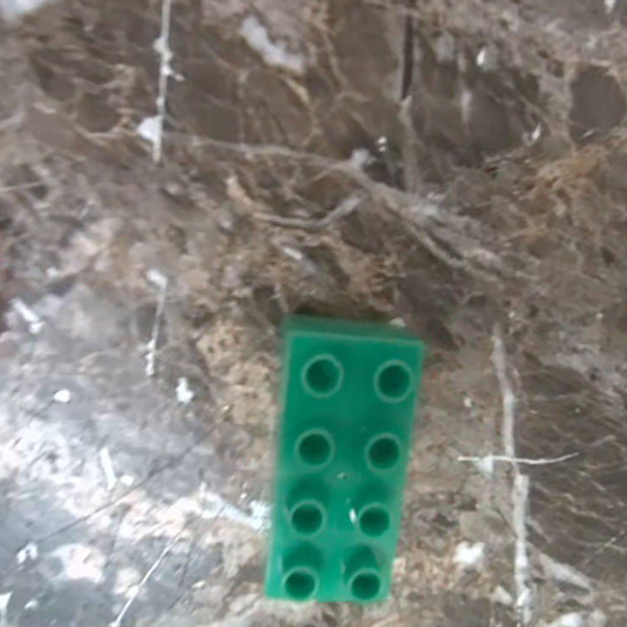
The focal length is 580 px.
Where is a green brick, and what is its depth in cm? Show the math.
Position in the image: (348, 365)
Edge pixels: (278, 456), (406, 466)
Span in pixels = √((406 − 278)² + (466 − 456)²) = 128 px
True span ≈ 3.0 cm
Depth = focal length × true span / span in pixels = 580 × 3.0 / 128 = 13.6 cm
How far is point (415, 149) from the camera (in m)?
0.140
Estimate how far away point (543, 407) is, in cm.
16.0
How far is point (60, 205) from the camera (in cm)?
13.3
